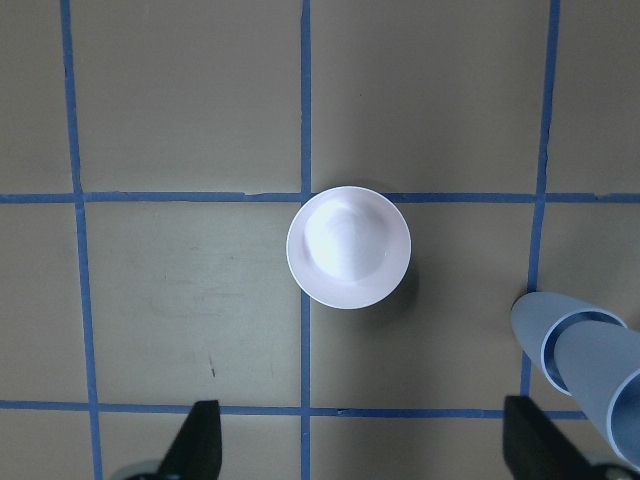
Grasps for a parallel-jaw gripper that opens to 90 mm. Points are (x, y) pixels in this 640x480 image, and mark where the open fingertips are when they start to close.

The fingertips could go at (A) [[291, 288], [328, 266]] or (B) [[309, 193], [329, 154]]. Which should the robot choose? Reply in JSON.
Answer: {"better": "A", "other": "finger_hits_object"}

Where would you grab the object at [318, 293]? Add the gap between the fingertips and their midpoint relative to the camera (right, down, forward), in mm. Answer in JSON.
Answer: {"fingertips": [[361, 219], [381, 181]], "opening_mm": 43, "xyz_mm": [49, -41, 465]}

